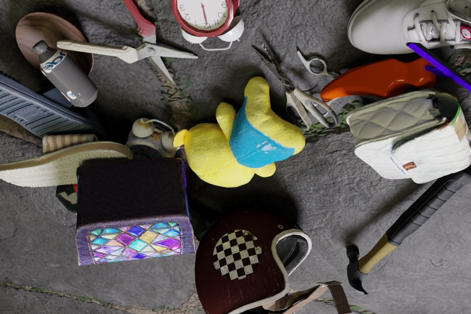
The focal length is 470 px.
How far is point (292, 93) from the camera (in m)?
0.68
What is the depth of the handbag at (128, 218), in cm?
81.3
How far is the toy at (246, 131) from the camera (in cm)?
75.2
